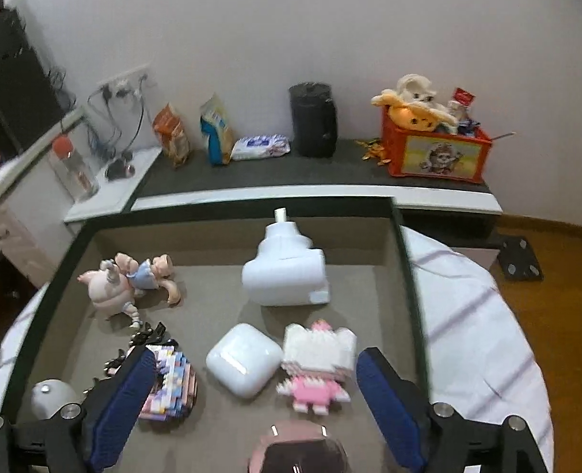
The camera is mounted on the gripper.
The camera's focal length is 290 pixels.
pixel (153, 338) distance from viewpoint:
19.1 centimeters
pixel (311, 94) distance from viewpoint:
79.9 centimeters
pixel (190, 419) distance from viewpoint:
15.9 centimeters
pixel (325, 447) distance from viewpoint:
10.3 centimeters
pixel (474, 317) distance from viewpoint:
19.3 centimeters
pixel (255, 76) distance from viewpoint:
87.2 centimeters
